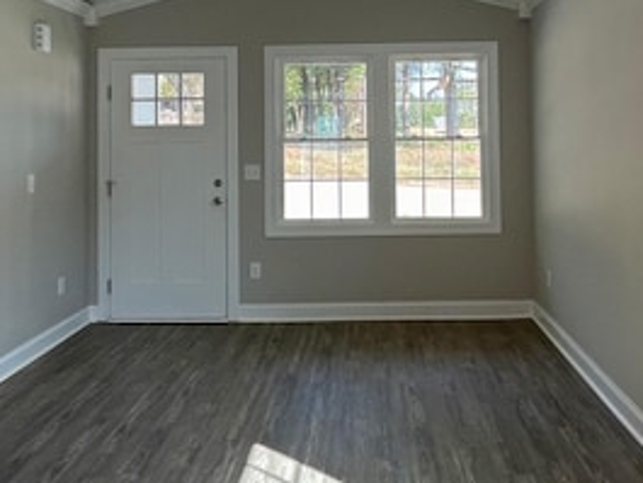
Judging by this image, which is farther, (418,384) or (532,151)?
(532,151)

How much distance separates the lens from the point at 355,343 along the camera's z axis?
453cm

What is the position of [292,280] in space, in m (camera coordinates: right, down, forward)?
(-0.20, 0.24, 5.05)

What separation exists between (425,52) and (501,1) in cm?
71

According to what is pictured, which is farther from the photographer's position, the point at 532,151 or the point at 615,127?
the point at 532,151

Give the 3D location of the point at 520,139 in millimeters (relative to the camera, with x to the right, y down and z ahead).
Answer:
(1561, -815, 4707)

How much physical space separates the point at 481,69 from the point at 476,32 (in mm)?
289

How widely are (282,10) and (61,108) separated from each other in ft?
5.82

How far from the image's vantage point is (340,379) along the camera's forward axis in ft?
12.8

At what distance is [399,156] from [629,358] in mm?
2293

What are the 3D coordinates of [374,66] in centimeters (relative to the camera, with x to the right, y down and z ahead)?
(43, -139, 472)

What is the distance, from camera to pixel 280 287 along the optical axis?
200 inches

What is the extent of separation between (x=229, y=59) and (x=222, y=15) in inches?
14.0

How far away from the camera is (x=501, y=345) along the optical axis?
4370 mm

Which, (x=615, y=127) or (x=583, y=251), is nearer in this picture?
(x=615, y=127)

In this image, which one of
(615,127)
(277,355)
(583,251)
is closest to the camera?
(615,127)

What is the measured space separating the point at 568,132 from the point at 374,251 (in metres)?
1.79

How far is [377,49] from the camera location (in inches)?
184

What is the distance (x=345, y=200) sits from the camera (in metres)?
4.95

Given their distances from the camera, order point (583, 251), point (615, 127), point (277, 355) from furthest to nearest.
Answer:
point (277, 355), point (583, 251), point (615, 127)

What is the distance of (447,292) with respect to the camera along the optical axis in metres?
4.97

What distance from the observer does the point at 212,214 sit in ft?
16.4

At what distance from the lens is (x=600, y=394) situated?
11.5 ft
